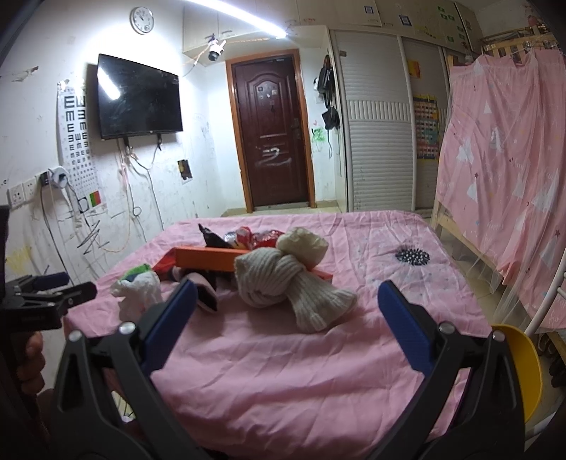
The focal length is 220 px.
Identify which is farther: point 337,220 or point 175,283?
point 337,220

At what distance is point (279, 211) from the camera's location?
2771mm

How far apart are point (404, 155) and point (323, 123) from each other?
102.4cm

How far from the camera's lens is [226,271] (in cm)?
25.8

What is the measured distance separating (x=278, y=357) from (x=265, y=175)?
8.852 ft

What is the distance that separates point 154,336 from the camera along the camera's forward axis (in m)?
0.062

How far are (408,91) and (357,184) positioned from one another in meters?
1.132

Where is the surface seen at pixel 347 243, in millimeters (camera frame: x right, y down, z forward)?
(95, 32, 333)

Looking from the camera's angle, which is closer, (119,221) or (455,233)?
(119,221)

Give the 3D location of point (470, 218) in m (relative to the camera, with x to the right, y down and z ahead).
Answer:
(1.209, -0.031, 1.054)

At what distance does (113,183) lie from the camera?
972 millimetres

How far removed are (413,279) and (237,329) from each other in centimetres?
21.0

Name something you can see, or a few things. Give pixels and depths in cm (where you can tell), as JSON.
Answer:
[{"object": "tissue", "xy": [138, 295], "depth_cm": 20.1}, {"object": "knotted cream knit", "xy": [283, 280], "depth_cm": 20.0}, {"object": "yellow tub", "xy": [524, 368]}, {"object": "orange box", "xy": [209, 257], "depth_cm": 23.5}, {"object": "black hairbrush", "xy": [412, 256], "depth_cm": 27.7}]

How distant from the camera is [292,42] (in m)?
1.843

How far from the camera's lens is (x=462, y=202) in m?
1.142

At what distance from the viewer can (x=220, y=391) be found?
12.4cm

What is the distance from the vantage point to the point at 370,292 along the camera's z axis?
0.735ft

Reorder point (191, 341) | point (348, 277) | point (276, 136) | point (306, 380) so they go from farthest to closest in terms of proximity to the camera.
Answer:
point (276, 136), point (348, 277), point (191, 341), point (306, 380)
